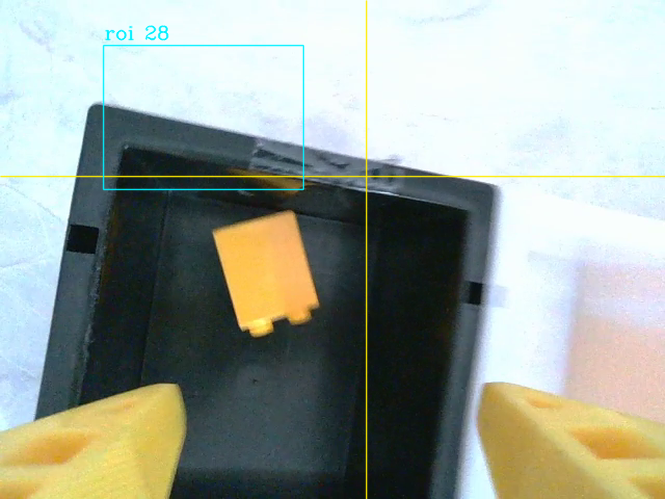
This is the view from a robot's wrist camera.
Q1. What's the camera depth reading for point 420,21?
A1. Estimated at 0.208 meters.

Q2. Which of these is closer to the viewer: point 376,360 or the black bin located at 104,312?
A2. That's the black bin located at 104,312.

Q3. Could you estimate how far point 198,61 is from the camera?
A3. It's 0.183 meters away.

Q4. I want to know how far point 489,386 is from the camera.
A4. 0.088 meters, roughly.

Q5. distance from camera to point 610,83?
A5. Its depth is about 0.236 meters.

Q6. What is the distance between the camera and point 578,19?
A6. It's roughly 0.231 meters from the lens.

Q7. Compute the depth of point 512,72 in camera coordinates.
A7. 0.221 meters from the camera.

